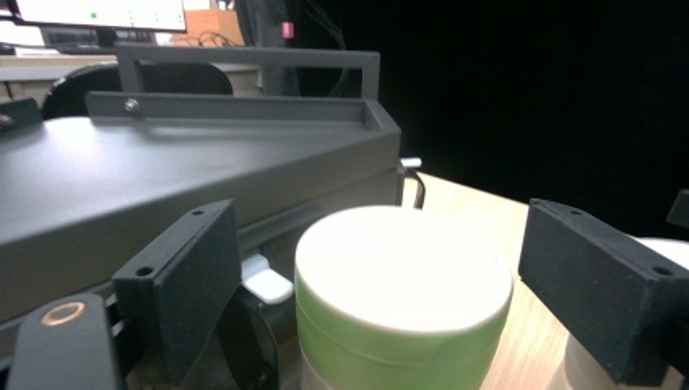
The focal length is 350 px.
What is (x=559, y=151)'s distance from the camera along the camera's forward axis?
902 mm

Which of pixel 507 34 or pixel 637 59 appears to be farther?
pixel 507 34

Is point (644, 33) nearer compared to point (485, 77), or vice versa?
point (644, 33)

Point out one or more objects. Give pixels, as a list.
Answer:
- green band [402,272]

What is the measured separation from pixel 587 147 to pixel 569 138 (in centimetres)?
4.9

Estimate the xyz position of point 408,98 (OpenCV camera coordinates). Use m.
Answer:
(0.251, -0.384, 1.389)

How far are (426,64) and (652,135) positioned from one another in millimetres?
750

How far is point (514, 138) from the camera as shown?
1.004 metres

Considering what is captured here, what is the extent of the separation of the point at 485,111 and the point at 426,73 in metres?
0.317

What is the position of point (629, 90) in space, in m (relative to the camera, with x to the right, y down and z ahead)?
(0.607, -0.226, 0.747)

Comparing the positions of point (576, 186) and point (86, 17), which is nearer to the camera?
point (576, 186)

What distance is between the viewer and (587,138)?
2.743 ft

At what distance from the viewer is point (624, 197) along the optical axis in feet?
2.563

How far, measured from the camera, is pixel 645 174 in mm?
741

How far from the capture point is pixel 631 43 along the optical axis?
29.02 inches

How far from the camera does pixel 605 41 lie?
78.0 cm

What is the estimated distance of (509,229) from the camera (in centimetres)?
39.5

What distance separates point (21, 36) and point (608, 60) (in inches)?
76.09
